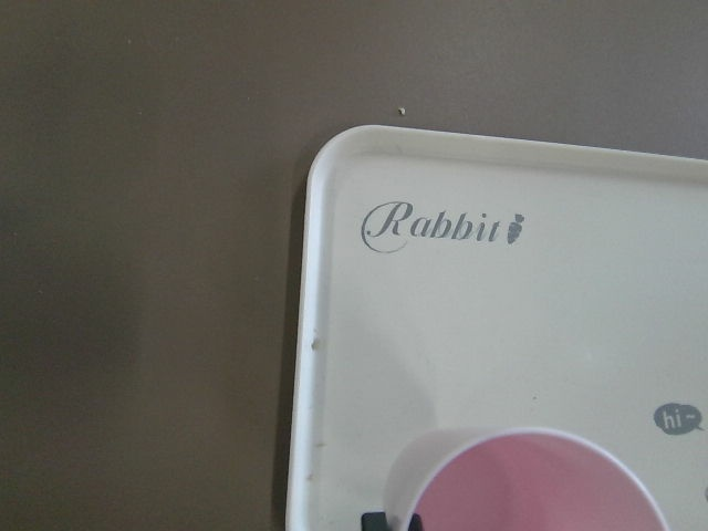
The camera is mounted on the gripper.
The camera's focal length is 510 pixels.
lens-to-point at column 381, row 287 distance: 10.2 in.
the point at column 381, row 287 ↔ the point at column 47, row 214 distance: 6.4 in.
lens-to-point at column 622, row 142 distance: 11.6 in.
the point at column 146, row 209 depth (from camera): 9.8 in.
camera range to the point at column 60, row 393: 9.0 in.
